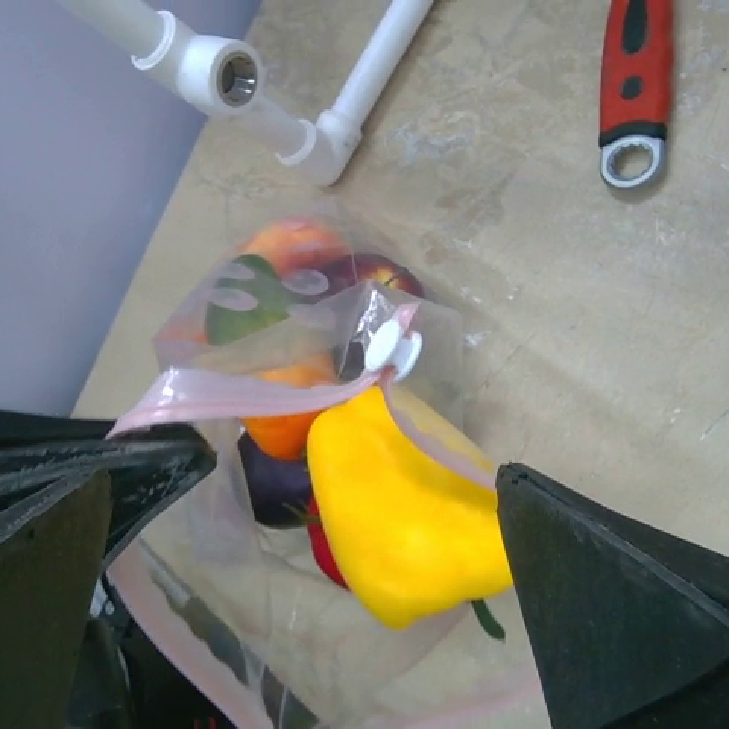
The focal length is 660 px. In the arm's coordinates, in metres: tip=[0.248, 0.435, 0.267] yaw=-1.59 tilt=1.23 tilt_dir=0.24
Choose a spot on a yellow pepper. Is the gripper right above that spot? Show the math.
Yellow pepper: at (409, 515)
Spot straight below the gripper: (468, 525)
Gap right in the image ≈ -0.018 m
Gap up in the image ≈ 0.005 m
Image right, in the arm's axes = (cos(yaw), sin(yaw)) = (cos(-1.59), sin(-1.59)) = (-0.019, -1.000)
Image up, in the arm's axes = (-sin(yaw), cos(yaw)) = (1.000, -0.019)
Move = gap right × image right + gap up × image up = -0.018 × (-0.019, -1.000) + 0.005 × (1.000, -0.019) = (0.005, 0.018) m
New position = tip + move = (0.248, 0.435) + (0.005, 0.018) = (0.253, 0.453) m
Length of the move = √(0.005² + 0.018²) = 0.019 m
Lined up (within 0.02 m)? 0.019 < 0.02, so yes
